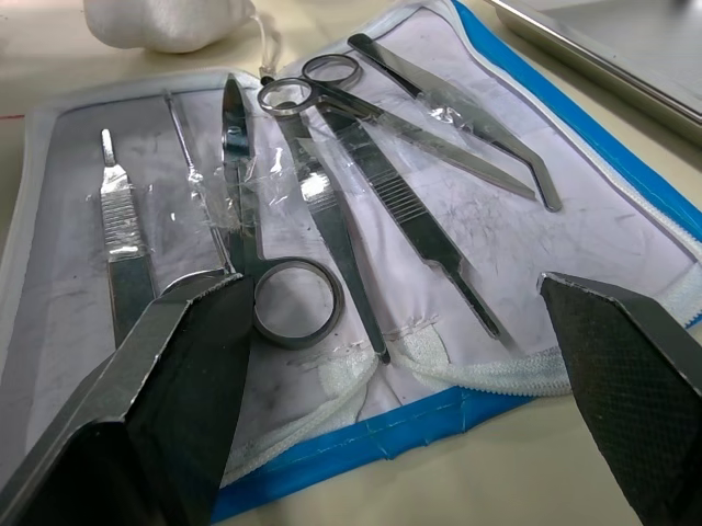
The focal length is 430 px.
> If I'm looking through this camera, how far away is the spot at pixel column 395, row 146? Give it in centimeters. Roughly is fine.
14 cm or so.
> If I'm looking through this camera, how far away is the spot at pixel column 387, row 355? Give it in centimeters. Roughly is fine.
10 cm or so.
> If I'm looking through this camera, how far away is the spot at pixel column 532, row 445? Give it in centimeters. Roughly is fine.
9 cm or so.
> If I'm looking through this camera, how far away is the spot at pixel column 452, row 479? Give it in centimeters. Roughly is fine.
8 cm or so.
> If I'm looking through this camera, how far away is the spot at pixel column 400, row 181? Give it in centimeters. Roughly is fine.
13 cm or so.
> If I'm looking through this camera, how far away is the spot at pixel column 339, row 217? Give it in centimeters. Roughly is fine.
12 cm or so.
> How long would a straight line from the spot at pixel column 465, row 315 to the spot at pixel column 395, row 146 be? Give it in centimeters. Roughly is fine.
They're about 7 cm apart.
> Distance from camera to the spot at pixel column 465, row 315: does it exceed 20 cm?
no
